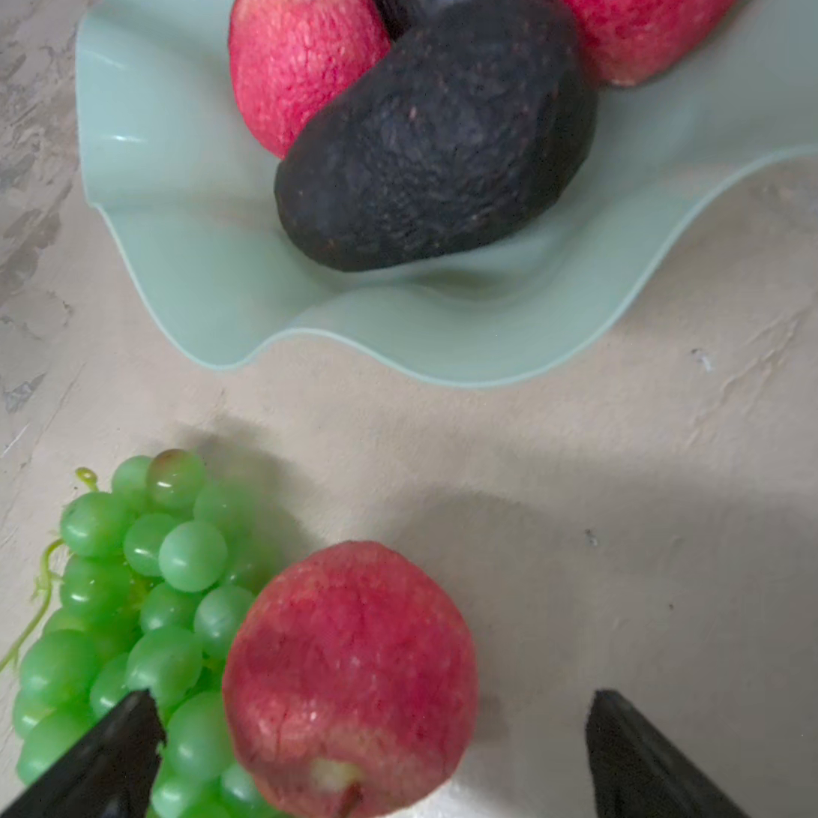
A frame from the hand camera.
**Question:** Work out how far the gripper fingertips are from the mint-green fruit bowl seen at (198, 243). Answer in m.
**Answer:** Roughly 0.124m

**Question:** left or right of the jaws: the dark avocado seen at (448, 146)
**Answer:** Right

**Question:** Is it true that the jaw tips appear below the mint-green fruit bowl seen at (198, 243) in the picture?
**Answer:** Yes

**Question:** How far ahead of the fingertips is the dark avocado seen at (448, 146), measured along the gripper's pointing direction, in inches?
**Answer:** Roughly 3.0in

